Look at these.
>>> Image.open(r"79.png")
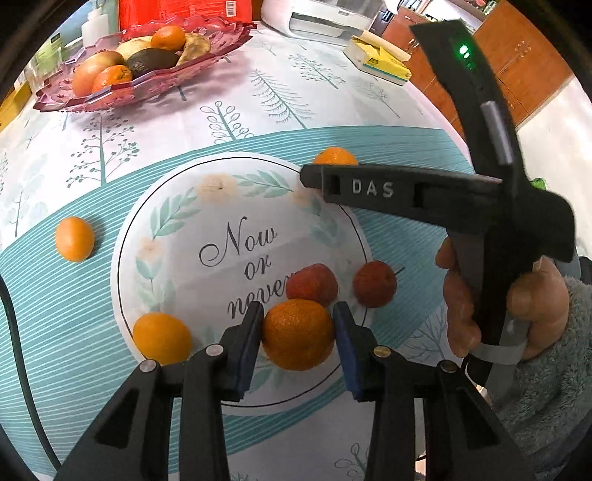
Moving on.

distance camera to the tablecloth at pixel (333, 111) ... 25 centimeters
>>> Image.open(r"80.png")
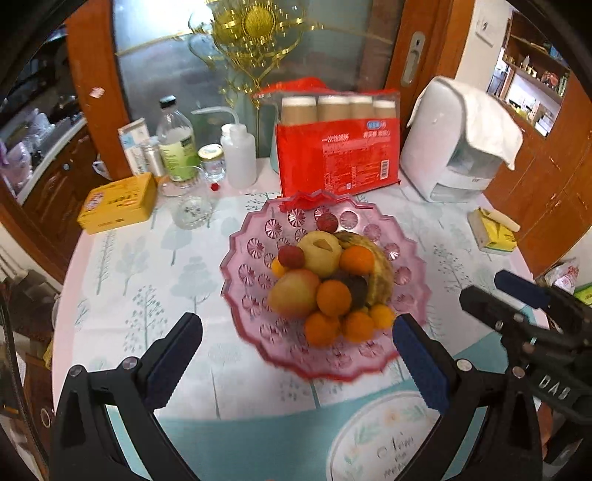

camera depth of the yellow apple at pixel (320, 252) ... 30 centimeters
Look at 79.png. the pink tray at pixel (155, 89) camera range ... 14 centimeters
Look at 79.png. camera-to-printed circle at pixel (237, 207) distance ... 17 centimeters
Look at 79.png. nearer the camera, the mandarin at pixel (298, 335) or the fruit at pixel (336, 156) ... the mandarin
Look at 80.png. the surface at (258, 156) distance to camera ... 54 centimeters
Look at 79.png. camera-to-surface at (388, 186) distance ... 9 centimeters
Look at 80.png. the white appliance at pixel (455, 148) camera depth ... 33 centimeters
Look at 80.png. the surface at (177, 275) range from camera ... 33 centimeters
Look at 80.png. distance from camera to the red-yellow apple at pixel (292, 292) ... 25 centimeters
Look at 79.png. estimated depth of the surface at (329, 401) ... 14 centimeters
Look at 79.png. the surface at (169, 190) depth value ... 16 centimeters
